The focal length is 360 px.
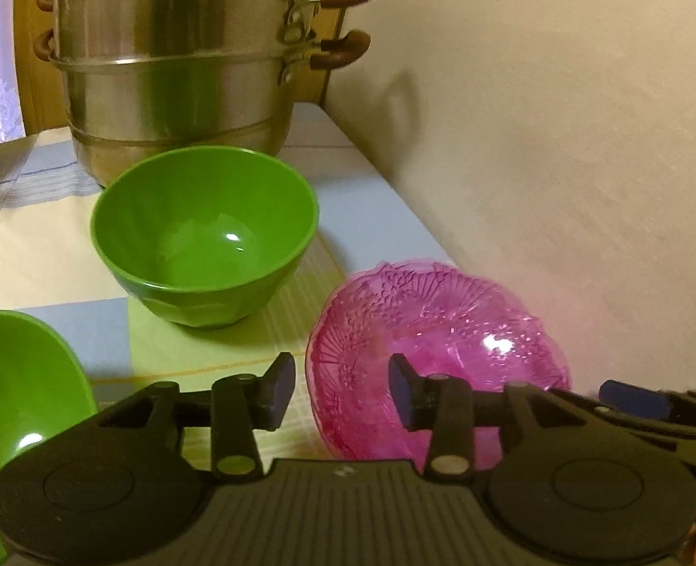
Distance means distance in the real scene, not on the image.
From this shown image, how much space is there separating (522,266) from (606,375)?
0.117m

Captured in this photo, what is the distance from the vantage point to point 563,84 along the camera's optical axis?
210 millimetres

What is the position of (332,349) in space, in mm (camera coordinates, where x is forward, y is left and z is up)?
(206, 9, -38)

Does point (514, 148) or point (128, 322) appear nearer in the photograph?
point (128, 322)

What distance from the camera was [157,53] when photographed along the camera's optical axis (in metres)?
0.207

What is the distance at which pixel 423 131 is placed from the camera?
14.61 inches

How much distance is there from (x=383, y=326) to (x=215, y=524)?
20.3 cm

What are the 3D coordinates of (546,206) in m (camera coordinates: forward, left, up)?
(0.254, -0.158, 0.059)

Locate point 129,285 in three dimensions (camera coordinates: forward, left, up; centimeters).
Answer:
(16.7, 11.5, -0.2)

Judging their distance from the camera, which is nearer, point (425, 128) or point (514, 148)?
point (514, 148)

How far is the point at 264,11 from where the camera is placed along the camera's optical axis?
22.3cm

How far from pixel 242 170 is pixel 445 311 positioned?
18.7 centimetres

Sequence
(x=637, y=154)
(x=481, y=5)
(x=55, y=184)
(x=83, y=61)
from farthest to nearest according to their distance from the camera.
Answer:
(x=55, y=184), (x=481, y=5), (x=83, y=61), (x=637, y=154)

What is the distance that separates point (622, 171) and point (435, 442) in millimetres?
232

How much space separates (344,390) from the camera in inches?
7.75

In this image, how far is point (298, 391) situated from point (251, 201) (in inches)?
5.74

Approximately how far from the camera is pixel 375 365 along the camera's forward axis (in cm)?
23.0

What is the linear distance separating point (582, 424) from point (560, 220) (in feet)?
0.725

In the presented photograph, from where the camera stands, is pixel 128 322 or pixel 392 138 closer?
pixel 128 322

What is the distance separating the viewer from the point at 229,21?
21.3 cm

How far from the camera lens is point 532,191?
0.264 meters

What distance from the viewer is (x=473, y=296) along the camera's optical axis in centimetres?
25.8

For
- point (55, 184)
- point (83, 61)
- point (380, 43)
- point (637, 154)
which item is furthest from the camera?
point (380, 43)
